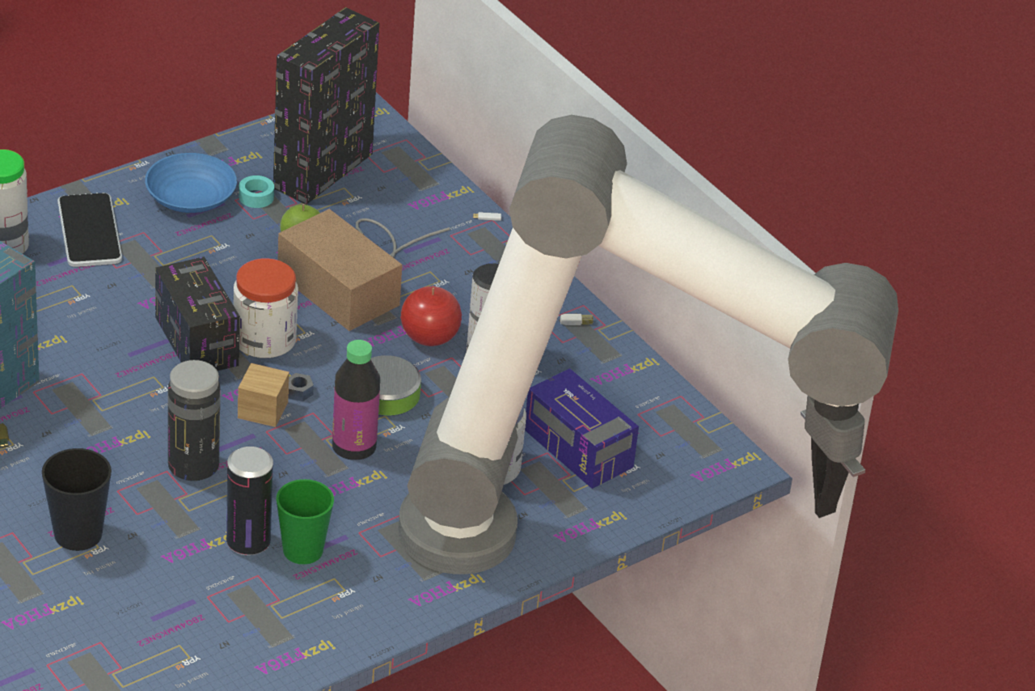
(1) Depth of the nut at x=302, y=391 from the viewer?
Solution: approximately 12.6 ft
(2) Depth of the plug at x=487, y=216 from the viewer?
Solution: approximately 13.7 ft
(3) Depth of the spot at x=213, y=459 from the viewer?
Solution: approximately 12.2 ft
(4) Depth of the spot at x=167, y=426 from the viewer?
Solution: approximately 12.5 ft
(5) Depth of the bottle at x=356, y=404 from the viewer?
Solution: approximately 12.2 ft
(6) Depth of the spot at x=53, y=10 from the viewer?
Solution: approximately 18.5 ft
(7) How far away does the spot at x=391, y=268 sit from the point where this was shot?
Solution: approximately 13.0 ft
